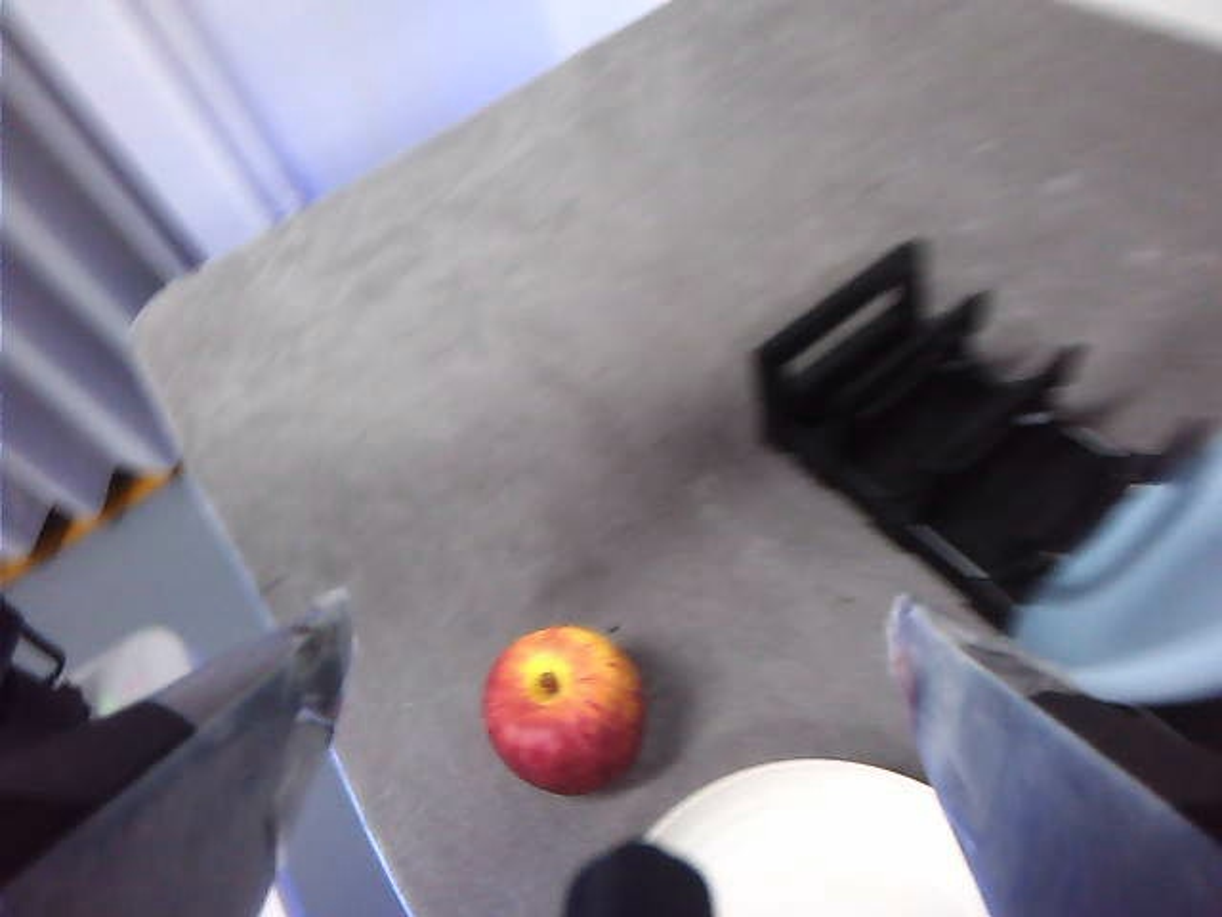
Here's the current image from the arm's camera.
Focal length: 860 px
### I'm wondering whether the apple is less wide than 200 mm. Return a boolean.
true

### Which is further off, the rack or the apple?
rack

